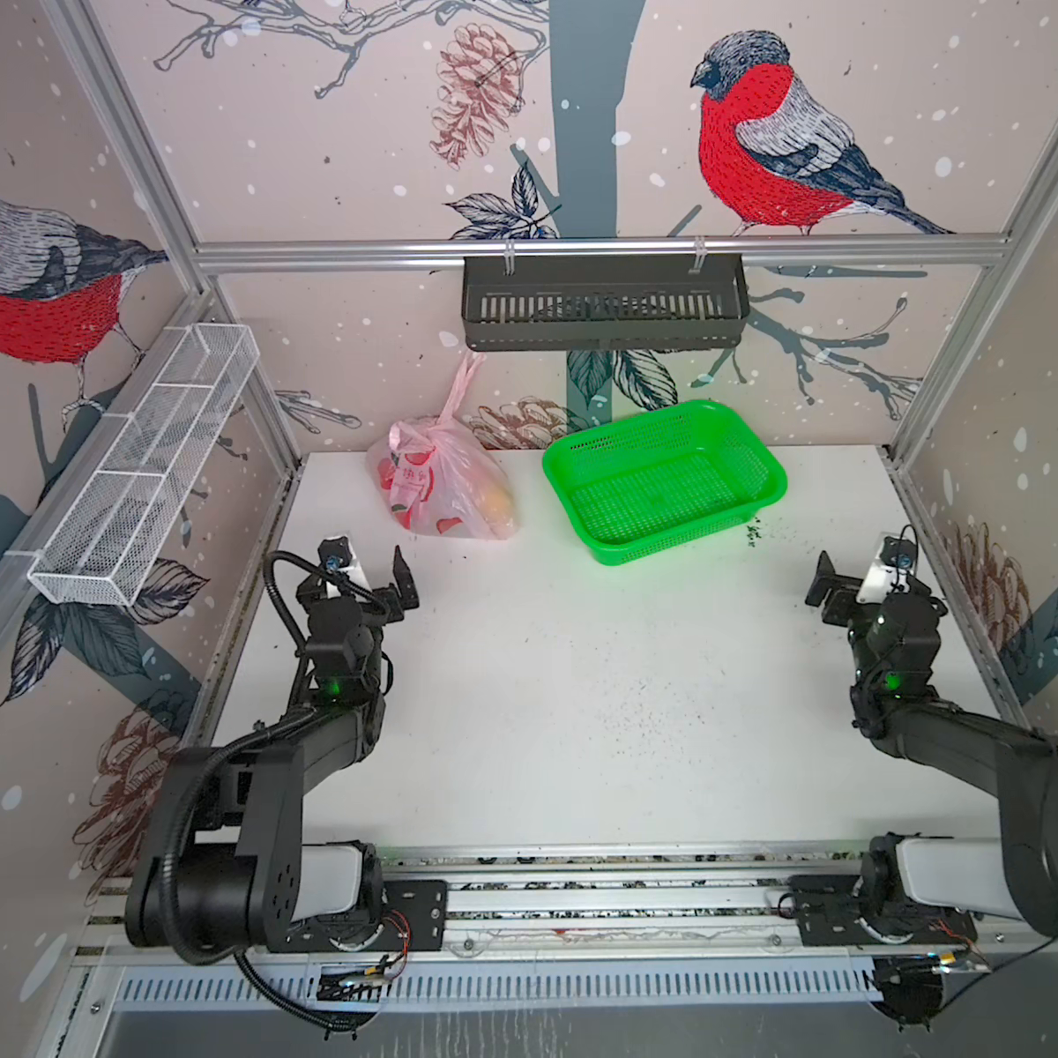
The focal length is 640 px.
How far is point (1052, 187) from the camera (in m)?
0.875
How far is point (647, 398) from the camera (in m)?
1.221
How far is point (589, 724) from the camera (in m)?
0.903
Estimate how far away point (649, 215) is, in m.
0.960
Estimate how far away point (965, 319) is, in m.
1.060
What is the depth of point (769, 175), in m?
0.916
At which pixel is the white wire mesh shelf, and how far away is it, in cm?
(204, 366), 94.7 cm
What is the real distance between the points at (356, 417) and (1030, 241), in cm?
114.2
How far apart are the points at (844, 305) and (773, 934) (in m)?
0.915
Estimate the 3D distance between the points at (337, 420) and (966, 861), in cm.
113.9
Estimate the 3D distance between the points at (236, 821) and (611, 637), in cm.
60.5
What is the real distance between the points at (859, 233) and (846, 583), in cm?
54.5
